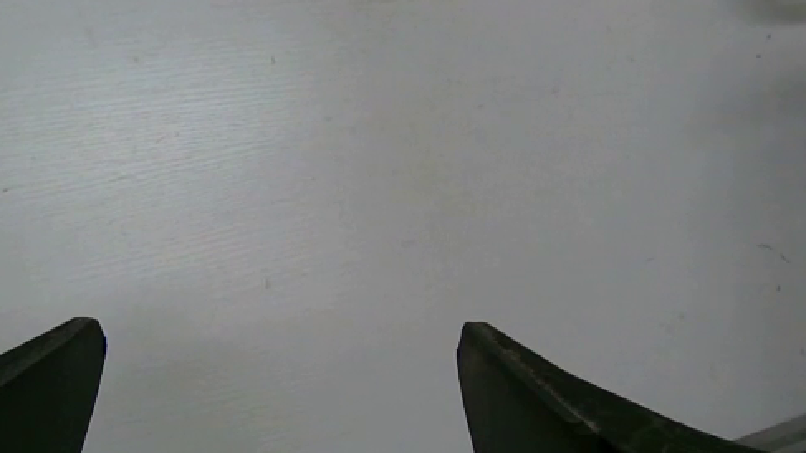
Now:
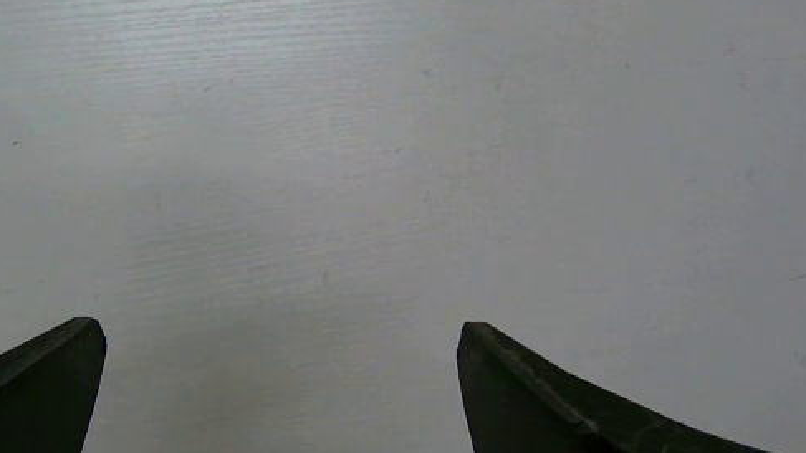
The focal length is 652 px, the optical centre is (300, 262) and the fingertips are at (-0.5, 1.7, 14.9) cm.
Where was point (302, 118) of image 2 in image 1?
[235, 158]
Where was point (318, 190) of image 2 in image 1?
[253, 214]
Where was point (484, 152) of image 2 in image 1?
[381, 177]
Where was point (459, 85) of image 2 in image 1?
[355, 127]
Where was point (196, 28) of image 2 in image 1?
[148, 96]
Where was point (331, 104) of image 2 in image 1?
[258, 147]
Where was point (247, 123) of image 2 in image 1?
[192, 164]
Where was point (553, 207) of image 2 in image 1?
[443, 216]
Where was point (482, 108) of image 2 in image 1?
[375, 143]
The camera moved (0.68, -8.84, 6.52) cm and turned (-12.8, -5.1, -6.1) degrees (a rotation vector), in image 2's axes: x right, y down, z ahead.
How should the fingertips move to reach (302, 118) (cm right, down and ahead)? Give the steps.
In image 1: (235, 158)
Lens distortion: small
Corrected for the turn = (235, 158) rotated by (12.8, 5.1, 6.1) degrees = (311, -2)
Shift in y = -2 - 118 = -120 px
Pixels from centre = -2 - 262 = -264 px
Depth = (focal length * move down - pixels from centre * move ahead) / shift = (652 * (-8.84) - (-264) * 6.52) / (-120) = (-5763.68 - (-1721.28)) / (-120) = -4042.4 / (-120) = 33.7 cm
Right of the camera = (x - centre x) * depth / focal length = (302 - 300) * 33.7 / 652 = 0.1 cm
Down from the camera = (y - centre y) * depth / focal length = (118 - 262) * 33.7 / 652 = -7.4 cm
From the fingertips = (right, down, depth) - fingertips = (0.1, -7.4, 33.7) - (-0.5, 1.7, 14.9) = (0.6, -9.1, 18.8) cm
Between the fingers? no
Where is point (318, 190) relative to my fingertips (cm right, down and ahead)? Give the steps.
In image 1: (253, 214)
Lens distortion: small
Corrected for the turn = (253, 214) rotated by (12.8, 5.1, 6.1) degrees = (324, 61)
Shift in y = 61 - 190 = -129 px
Pixels from centre = 61 - 262 = -201 px
Depth = (focal length * move down - pixels from centre * move ahead) / shift = (652 * (-8.84) - (-201) * 6.52) / (-129) = (-5763.68 - (-1310.52)) / (-129) = -4453.16 / (-129) = 34.5 cm
Right of the camera = (x - centre x) * depth / focal length = (318 - 300) * 34.5 / 652 = 1.0 cm
Down from the camera = (y - centre y) * depth / focal length = (190 - 262) * 34.5 / 652 = -3.8 cm
From the fingertips = (right, down, depth) - fingertips = (1.0, -3.8, 34.5) - (-0.5, 1.7, 14.9) = (1.5, -5.5, 19.6) cm
Between the fingers? no
